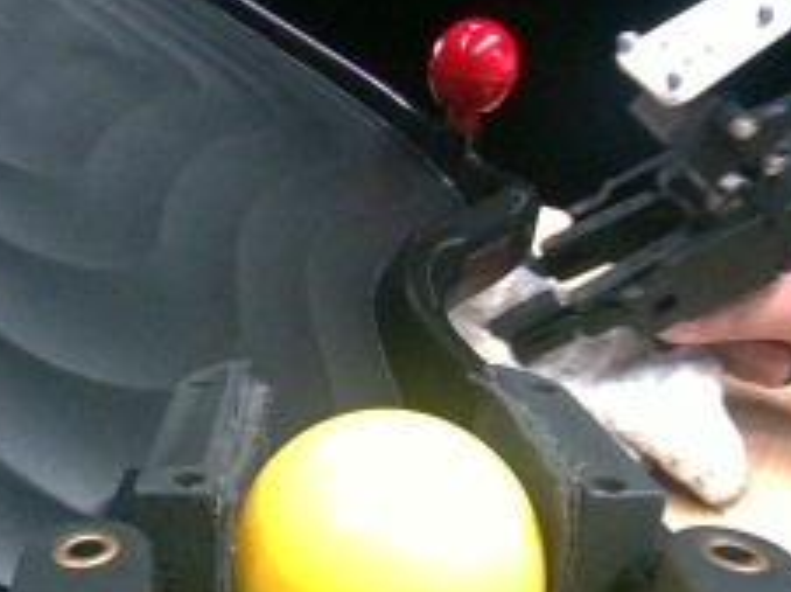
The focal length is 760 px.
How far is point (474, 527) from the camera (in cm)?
7.9
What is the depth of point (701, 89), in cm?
25.5
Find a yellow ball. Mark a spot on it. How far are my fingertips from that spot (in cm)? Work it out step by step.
Where the fingertips would meet: at (359, 457), depth ≈ 11.4 cm
Yellow ball: at (390, 565), depth ≈ 7.6 cm
Ahead = object depth − fingertip depth = 7.6 − 11.4 = -3.8 cm
Right of the fingertips ≈ 0.0 cm
Down from the fingertips ≈ 0.8 cm
Straight-line distance = √(ahead² + right² + down²) = √((-3.8)² + 0.0² + 0.8²) = 3.9 cm
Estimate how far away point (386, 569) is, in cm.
7.6
